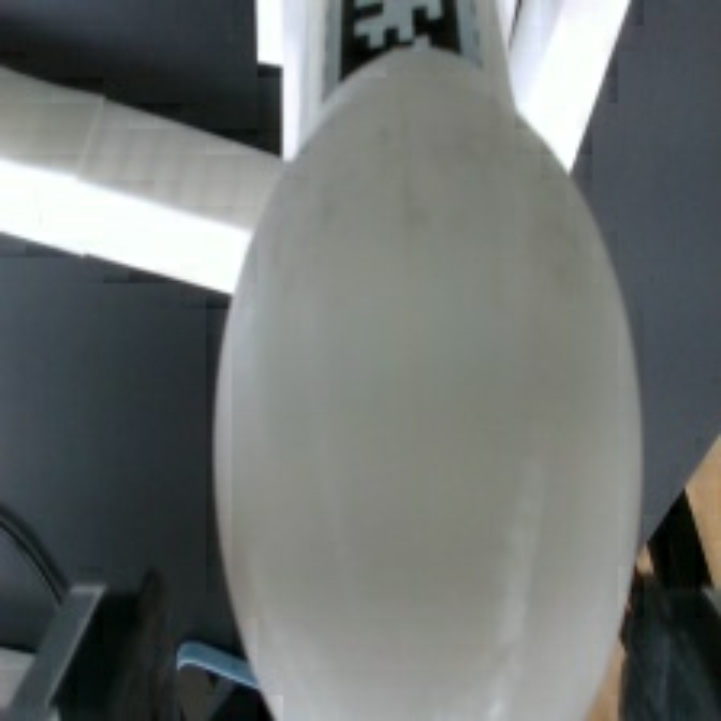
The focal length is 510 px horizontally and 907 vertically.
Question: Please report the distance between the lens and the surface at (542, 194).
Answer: Approximately 5.9 centimetres

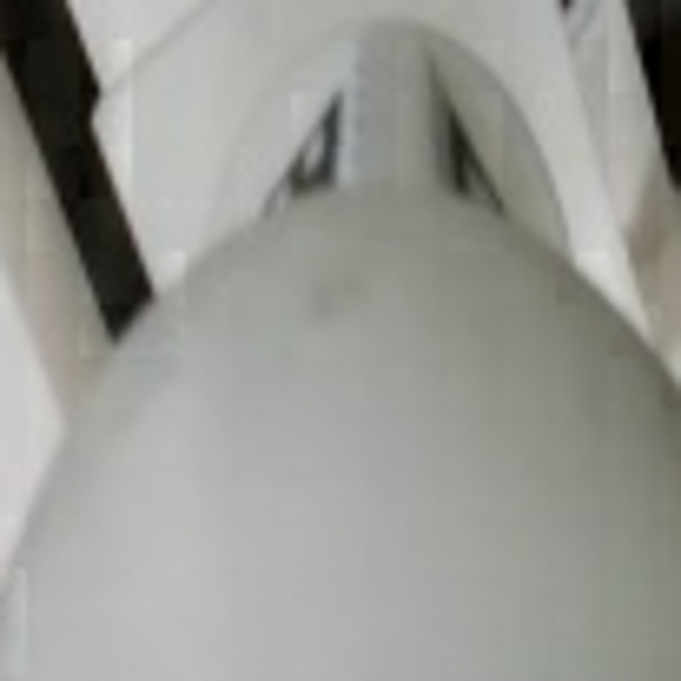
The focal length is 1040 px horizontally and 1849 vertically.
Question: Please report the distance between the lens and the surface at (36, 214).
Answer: Approximately 18.8 centimetres

